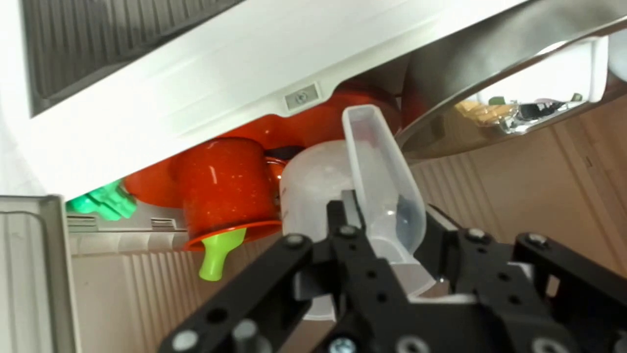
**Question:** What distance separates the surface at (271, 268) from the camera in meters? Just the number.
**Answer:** 0.106

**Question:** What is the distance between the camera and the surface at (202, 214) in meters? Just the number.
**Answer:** 0.292

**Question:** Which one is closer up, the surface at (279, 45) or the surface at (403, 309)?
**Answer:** surface at (403, 309)

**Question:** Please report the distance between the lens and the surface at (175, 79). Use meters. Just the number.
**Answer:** 0.217

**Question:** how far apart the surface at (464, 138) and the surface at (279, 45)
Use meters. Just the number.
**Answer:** 0.195

